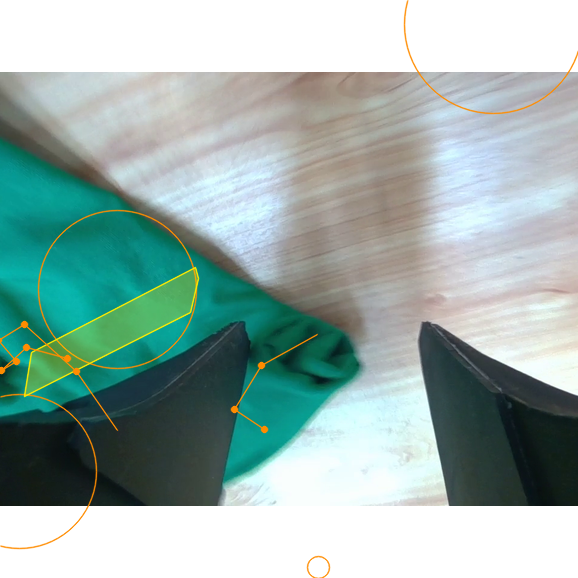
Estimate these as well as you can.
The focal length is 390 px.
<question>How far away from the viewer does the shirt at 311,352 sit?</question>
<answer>About 18.7cm.</answer>
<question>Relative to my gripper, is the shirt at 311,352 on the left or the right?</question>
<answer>Left.</answer>
